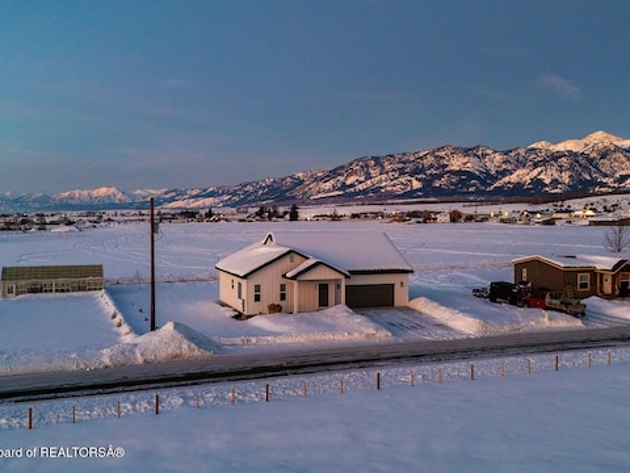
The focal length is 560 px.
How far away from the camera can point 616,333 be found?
3066 cm

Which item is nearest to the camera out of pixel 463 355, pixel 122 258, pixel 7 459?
pixel 7 459

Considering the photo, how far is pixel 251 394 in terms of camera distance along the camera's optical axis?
19814mm

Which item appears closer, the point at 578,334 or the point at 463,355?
the point at 463,355

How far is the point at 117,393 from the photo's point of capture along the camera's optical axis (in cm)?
2016

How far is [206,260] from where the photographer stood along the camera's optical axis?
238ft

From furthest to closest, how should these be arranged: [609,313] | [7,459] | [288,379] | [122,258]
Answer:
1. [122,258]
2. [609,313]
3. [288,379]
4. [7,459]

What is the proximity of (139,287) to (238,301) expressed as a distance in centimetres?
1547

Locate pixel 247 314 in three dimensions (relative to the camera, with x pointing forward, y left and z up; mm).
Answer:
(34493, 4113, -4761)

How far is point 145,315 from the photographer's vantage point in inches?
1390

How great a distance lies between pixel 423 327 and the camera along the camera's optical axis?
3179 cm

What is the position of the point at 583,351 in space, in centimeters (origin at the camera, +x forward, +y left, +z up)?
(2626, -1265, -541)

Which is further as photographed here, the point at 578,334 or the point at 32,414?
the point at 578,334

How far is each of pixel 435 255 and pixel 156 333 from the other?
55.4 metres

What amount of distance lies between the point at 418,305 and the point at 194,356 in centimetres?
1737

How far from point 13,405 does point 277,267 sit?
18462 mm

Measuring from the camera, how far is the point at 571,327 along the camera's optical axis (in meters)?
32.1

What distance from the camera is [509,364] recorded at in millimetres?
23902

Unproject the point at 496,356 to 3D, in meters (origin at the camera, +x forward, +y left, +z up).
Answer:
(25.51, -8.29, -5.48)

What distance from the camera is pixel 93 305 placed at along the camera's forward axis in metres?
39.7

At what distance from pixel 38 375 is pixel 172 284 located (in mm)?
26581

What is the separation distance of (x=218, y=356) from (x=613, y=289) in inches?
1237

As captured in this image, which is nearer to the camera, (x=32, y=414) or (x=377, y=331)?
(x=32, y=414)
